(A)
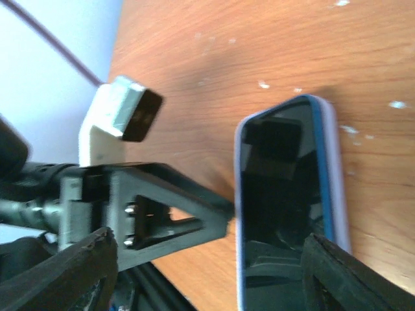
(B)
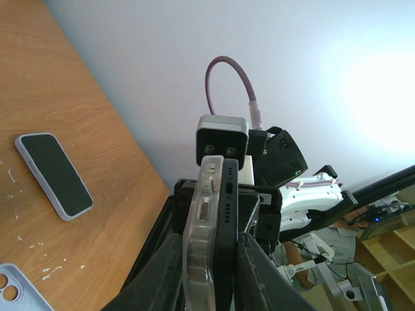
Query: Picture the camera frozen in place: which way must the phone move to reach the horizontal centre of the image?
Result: right
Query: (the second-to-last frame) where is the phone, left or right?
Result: right
